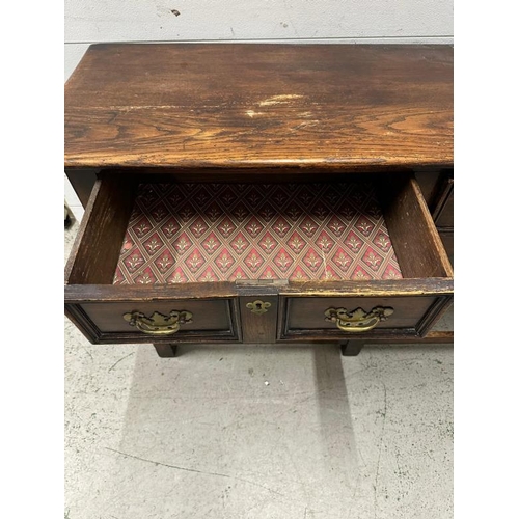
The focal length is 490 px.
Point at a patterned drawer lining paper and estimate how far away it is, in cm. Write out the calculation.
Location: (254, 235)
Opposite edges: (126, 235), (387, 233)
Apparent span = √((387 - 126)² + (235 - 233)²) = 261 px
Physical span ≈ 50.0 cm
Depth = focal length × physical span / apparent span = 490 × 50.0 / 261 = 93.9 cm
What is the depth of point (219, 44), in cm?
94.4
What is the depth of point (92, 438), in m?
0.999
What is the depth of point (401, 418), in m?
1.021
